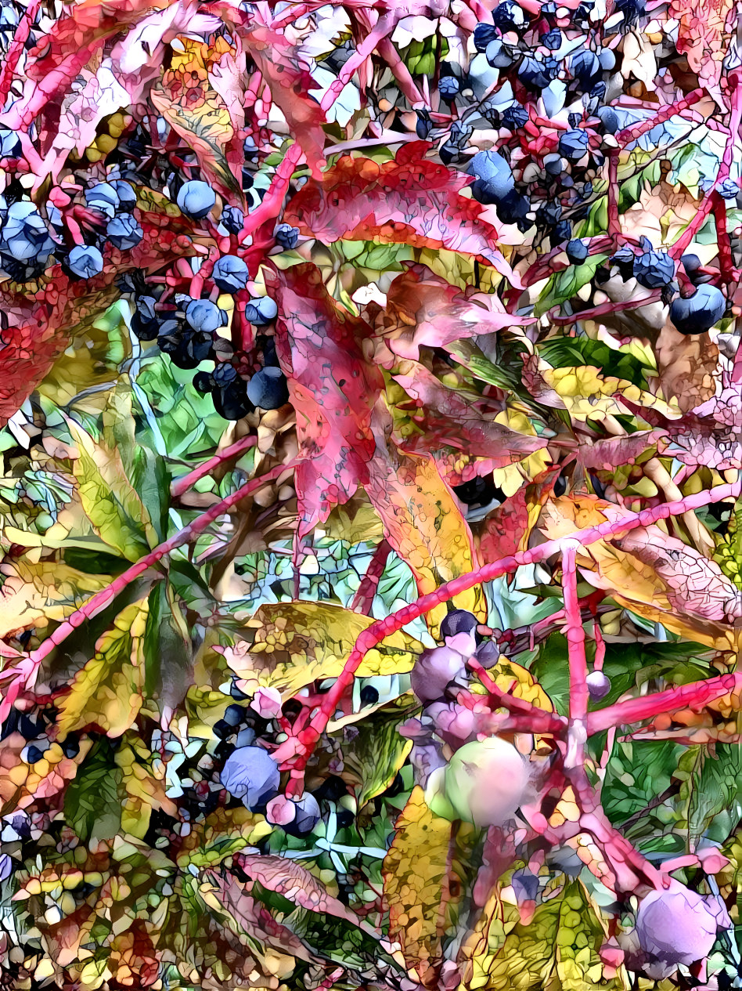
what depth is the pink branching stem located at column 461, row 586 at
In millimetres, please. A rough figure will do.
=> 175
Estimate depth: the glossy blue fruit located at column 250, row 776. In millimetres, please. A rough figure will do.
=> 171
